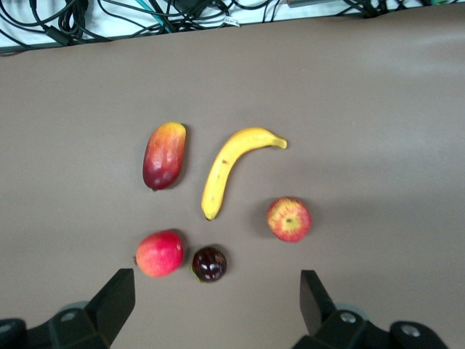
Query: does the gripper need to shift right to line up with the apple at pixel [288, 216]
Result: Yes
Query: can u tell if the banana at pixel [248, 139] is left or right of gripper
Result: Right
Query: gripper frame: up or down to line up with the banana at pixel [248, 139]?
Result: Up
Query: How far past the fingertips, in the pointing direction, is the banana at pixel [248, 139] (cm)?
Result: About 32.2cm
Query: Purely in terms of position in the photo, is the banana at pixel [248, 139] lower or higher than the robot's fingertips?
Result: Higher
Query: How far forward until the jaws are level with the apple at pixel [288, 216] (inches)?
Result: About 11.0in
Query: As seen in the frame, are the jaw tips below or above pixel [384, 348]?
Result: Above
